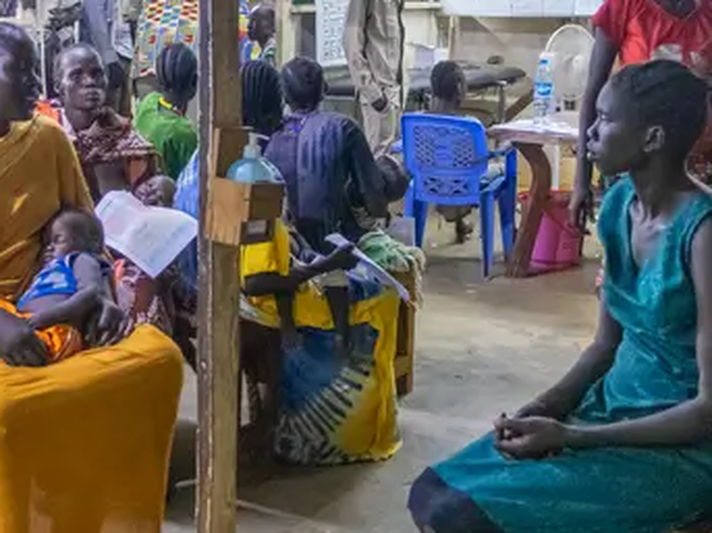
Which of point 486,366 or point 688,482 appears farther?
point 486,366

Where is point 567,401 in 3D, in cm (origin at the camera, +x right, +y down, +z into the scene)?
(49, 31, 308)

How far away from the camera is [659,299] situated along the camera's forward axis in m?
2.82

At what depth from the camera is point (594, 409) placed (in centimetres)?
304

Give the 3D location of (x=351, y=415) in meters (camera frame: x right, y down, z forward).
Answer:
(-0.02, 0.54, 4.80)

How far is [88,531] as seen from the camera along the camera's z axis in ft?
12.0

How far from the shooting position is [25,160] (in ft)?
12.6

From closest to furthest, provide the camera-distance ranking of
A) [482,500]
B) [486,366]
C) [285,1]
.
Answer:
[482,500], [486,366], [285,1]

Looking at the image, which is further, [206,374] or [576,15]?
[576,15]

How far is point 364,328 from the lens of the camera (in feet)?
15.4

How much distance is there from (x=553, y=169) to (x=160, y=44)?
303 cm

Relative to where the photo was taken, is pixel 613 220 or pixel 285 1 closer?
pixel 613 220

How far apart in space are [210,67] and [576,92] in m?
6.38

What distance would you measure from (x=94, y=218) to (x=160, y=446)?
737 millimetres

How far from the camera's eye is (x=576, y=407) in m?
3.10

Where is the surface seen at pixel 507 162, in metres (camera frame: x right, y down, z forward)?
(0.95, -0.66, 8.18)

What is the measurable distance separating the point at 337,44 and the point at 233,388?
7694 mm

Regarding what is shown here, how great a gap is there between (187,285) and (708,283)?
235 centimetres

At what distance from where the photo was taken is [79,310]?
3.69m

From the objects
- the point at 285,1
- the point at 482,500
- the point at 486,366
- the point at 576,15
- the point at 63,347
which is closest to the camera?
the point at 482,500

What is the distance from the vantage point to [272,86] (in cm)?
469

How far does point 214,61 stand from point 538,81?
641 cm

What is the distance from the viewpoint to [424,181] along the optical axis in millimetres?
7752
